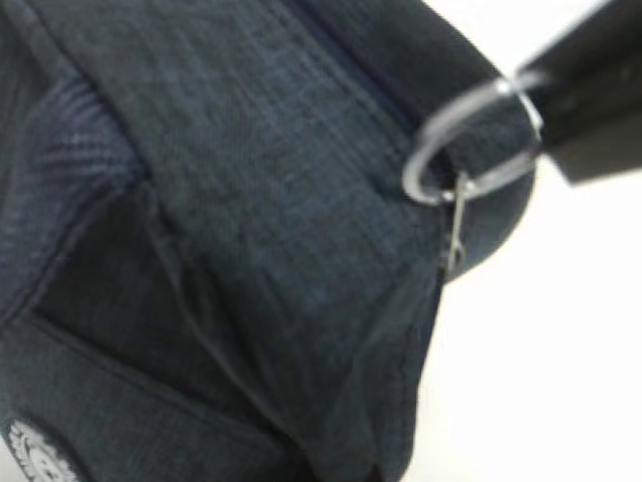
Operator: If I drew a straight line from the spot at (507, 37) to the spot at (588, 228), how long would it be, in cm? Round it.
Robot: 13cm
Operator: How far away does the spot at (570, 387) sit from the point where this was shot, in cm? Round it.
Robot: 29cm
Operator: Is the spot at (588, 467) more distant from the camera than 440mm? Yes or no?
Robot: No
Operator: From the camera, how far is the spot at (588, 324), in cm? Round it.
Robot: 29cm
